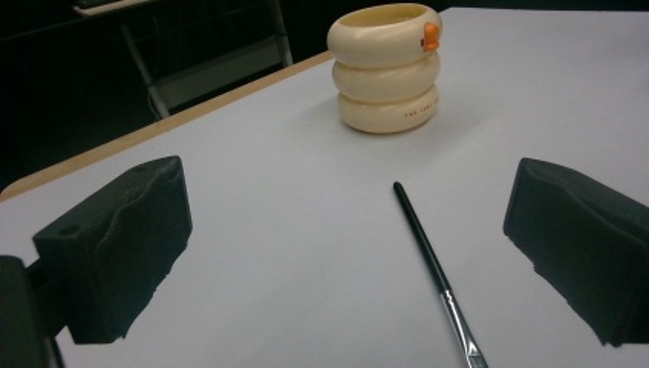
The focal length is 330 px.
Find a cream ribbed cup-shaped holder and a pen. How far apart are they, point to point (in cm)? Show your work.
Cream ribbed cup-shaped holder: at (384, 37), depth ≈ 27.1 cm
Pen: at (467, 345), depth ≈ 16.2 cm
Offset in the image plane ≈ 20.0 cm
Depth offset = 27.1 − 16.2 = 10.9 cm
Straight-line distance = √(offset in the image plane² + depth offset²) = √(20.0² + 10.9²) = 22.8 cm
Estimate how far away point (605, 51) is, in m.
0.415
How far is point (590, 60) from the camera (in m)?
0.403
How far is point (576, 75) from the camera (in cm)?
37.4
